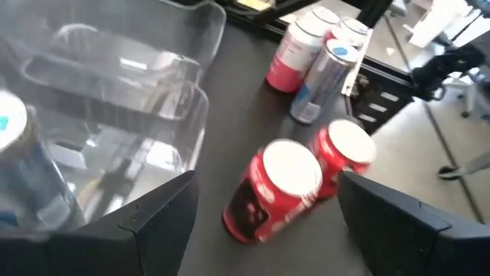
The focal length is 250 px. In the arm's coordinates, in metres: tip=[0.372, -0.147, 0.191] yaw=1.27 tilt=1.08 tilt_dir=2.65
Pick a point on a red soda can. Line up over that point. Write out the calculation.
Red soda can: pixel (300, 46)
Where the gripper would land: (195, 274)
Error right in the image ~ 0.107 m
Error up in the image ~ 0.316 m
Image right, in the arm's axes = (cos(yaw), sin(yaw)) = (cos(1.27), sin(1.27)) = (0.296, 0.955)
Image up, in the arm's axes = (-sin(yaw), cos(yaw)) = (-0.955, 0.296)
Move = error right * image right + error up * image up = 0.107 * (0.296, 0.955) + 0.316 * (-0.955, 0.296) = (-0.270, 0.196) m
Target = tip + move = (0.372, -0.147) + (-0.270, 0.196) = (0.102, 0.049) m
Distance to move = sqrt((-0.270)**2 + 0.196**2) = 0.334 m
Lined up before moving (within 0.02 m)? 0.334 >= 0.02, so no
